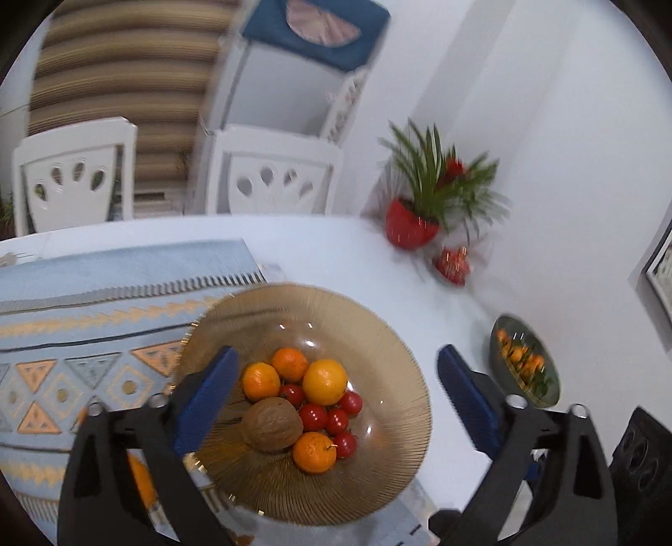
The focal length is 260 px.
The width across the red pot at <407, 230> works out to 5.2 inches.
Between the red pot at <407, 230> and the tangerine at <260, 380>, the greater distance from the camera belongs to the red pot.
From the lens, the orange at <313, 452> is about 8.2 inches away.
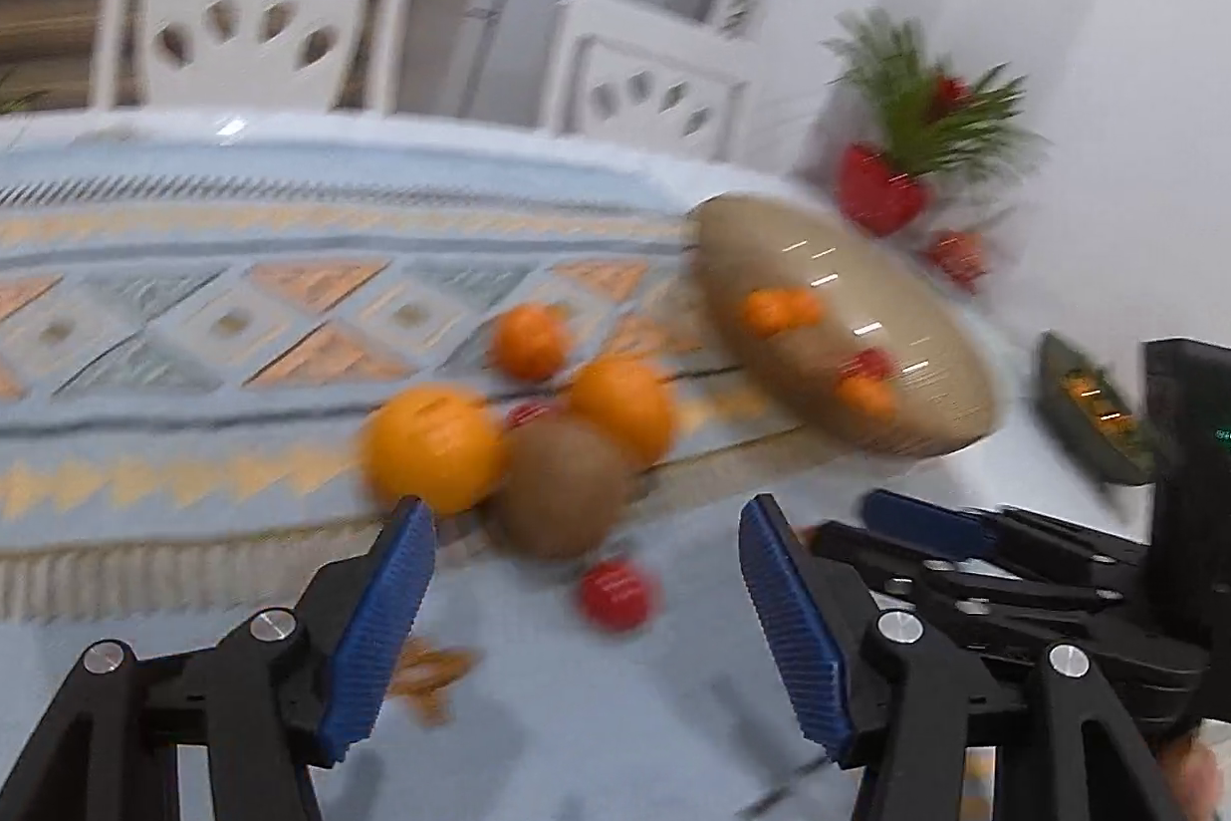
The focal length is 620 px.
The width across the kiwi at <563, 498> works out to 2.0 inches.
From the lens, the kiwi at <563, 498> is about 8.9 inches away.
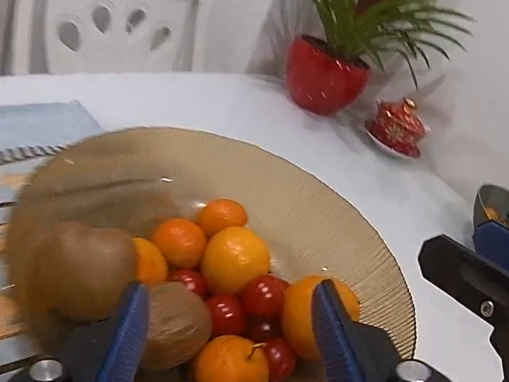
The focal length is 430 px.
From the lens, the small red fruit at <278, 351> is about 10.2 inches away.
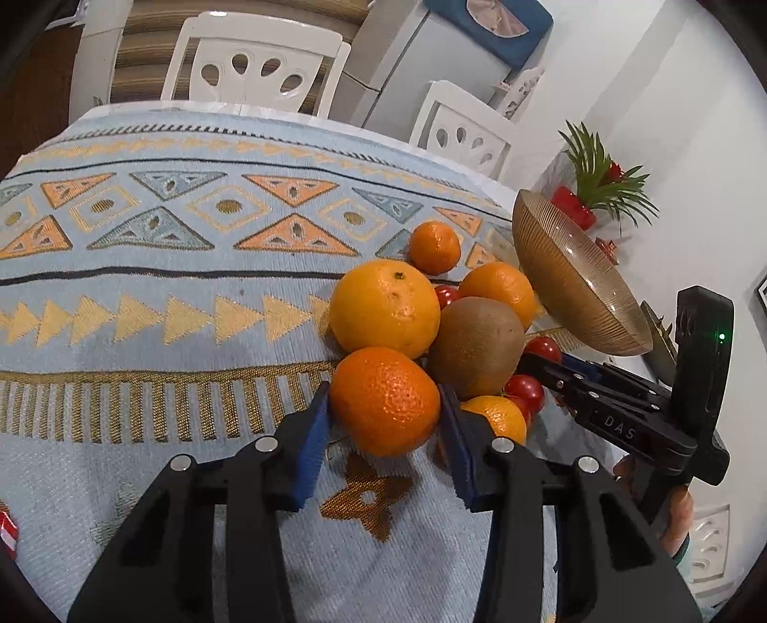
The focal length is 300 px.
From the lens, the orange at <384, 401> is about 3.9 inches away.
